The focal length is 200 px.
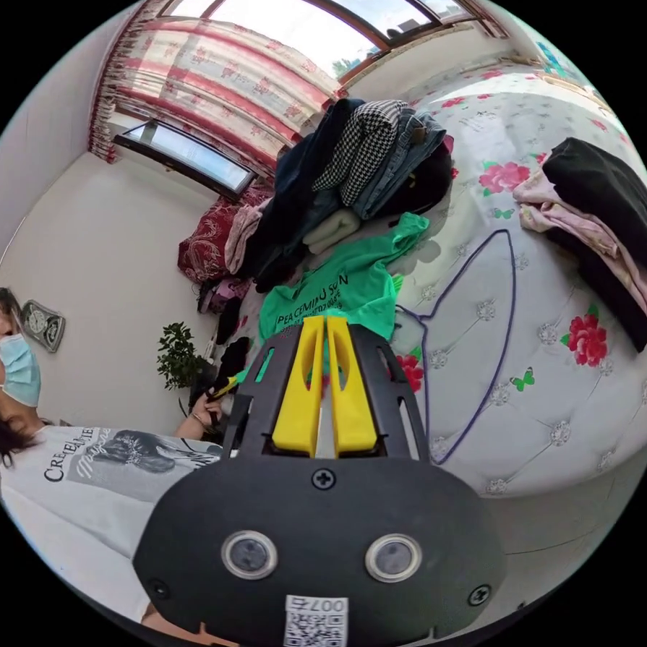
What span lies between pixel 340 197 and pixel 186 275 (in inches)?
58.67

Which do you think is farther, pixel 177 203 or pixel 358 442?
pixel 177 203

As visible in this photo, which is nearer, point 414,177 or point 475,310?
point 475,310

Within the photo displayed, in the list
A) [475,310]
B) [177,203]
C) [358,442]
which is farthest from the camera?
[177,203]

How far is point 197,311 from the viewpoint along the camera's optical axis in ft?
4.796

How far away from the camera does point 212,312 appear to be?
1.529 meters

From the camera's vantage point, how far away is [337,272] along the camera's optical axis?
600 millimetres

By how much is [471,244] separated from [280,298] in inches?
25.53

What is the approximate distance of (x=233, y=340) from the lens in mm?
1163

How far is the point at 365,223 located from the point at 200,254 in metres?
1.207

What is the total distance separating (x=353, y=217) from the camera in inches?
22.24

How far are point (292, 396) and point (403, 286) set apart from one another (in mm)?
396

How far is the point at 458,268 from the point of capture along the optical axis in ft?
1.061

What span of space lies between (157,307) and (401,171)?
1702 mm

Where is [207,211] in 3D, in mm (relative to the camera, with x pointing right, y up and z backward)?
(-947, 924, -1358)

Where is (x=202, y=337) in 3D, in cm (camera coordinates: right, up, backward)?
(-97.3, -11.7, -146.0)

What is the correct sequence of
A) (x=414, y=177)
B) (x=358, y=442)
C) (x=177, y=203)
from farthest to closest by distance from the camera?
(x=177, y=203), (x=414, y=177), (x=358, y=442)

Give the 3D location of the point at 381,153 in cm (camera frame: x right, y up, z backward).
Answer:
(13.0, 37.1, -34.3)

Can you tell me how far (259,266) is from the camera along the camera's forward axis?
91.8 cm

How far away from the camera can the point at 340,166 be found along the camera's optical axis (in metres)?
0.418

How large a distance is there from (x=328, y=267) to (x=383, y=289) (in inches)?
10.35

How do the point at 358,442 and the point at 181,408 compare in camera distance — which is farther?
the point at 181,408

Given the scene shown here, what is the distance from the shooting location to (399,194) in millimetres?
441
